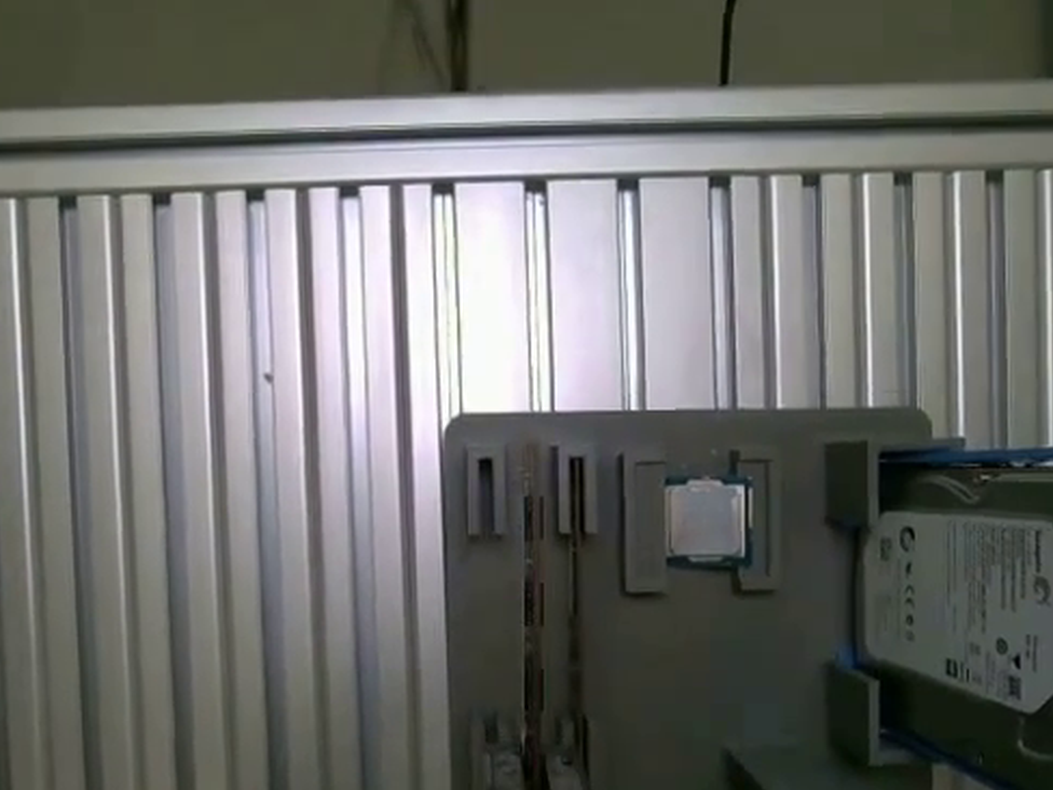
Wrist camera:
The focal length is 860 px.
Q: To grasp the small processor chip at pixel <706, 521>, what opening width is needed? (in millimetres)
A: Approx. 33 mm.
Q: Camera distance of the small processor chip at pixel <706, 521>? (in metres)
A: Approx. 0.35 m.
